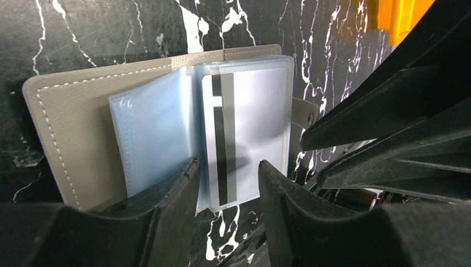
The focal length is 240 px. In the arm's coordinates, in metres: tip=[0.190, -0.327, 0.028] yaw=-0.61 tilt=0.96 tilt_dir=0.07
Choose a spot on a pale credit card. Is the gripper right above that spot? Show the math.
Pale credit card: at (244, 122)
Going straight down, the gripper lands at: (226, 164)
Gap right in the picture ≈ 0.010 m
Gap up in the picture ≈ 0.025 m
Picture right, in the arm's axes = (cos(yaw), sin(yaw)) = (cos(-0.61), sin(-0.61)) = (0.820, -0.573)
Picture up, in the arm's axes = (-sin(yaw), cos(yaw)) = (0.573, 0.820)
Move = gap right * picture right + gap up * picture up = 0.010 * (0.820, -0.573) + 0.025 * (0.573, 0.820) = (0.023, 0.015) m
Target = tip + move = (0.190, -0.327) + (0.023, 0.015) = (0.213, -0.312) m
Distance to move = sqrt(0.023^2 + 0.015^2) = 0.027 m
Lined up (within 0.02 m)? 0.027 >= 0.02, so no
